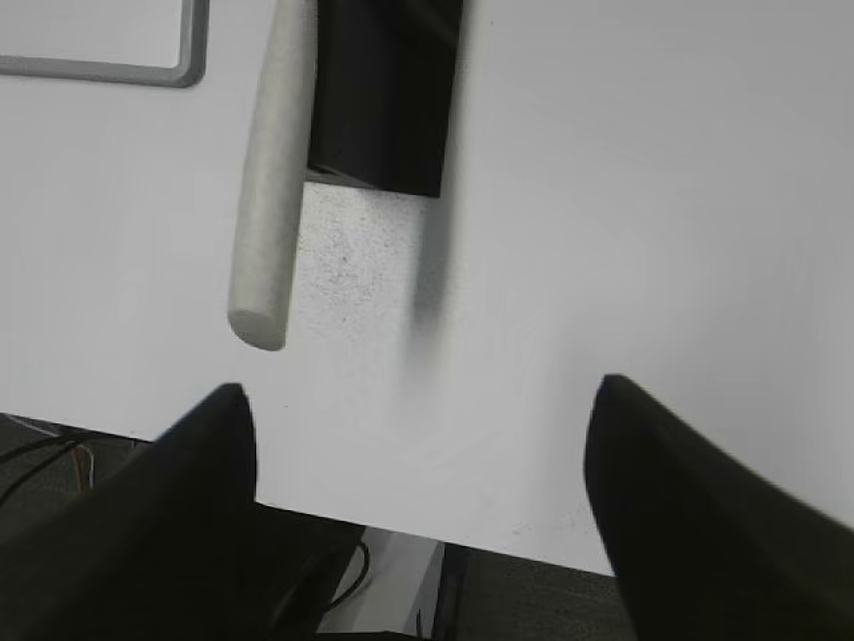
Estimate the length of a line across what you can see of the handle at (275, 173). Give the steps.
Physical size ≈ 2.0 cm
Edges: (244, 169), (306, 177)
Size in the image = √((306 − 244)² + (177 − 169)²) = 63 px
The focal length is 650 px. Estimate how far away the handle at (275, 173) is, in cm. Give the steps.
Depth = focal length × physical size / size in the image = 650 × 2.0 / 63 = 20.6 cm
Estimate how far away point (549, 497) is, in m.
0.351
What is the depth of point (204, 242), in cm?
36.6
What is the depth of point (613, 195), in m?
0.335
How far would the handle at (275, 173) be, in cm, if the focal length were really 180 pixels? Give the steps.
Depth = focal length × physical size / size in the image = 180 × 2.0 / 63 = 5.7 cm
